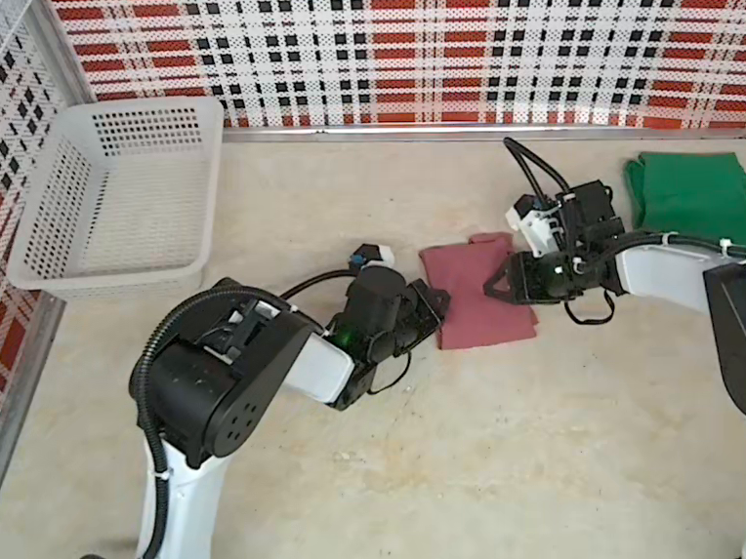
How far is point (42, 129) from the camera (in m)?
1.103
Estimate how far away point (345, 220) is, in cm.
112.1
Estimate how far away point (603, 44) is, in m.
1.160
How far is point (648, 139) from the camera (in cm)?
126.3
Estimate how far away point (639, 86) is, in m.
1.230
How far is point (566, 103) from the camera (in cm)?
126.8
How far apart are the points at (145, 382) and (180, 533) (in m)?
0.150
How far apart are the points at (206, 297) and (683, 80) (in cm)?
93.4
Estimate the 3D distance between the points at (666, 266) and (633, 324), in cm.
33.8
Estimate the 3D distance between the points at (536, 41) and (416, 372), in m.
0.564
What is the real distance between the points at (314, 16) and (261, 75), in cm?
15.9
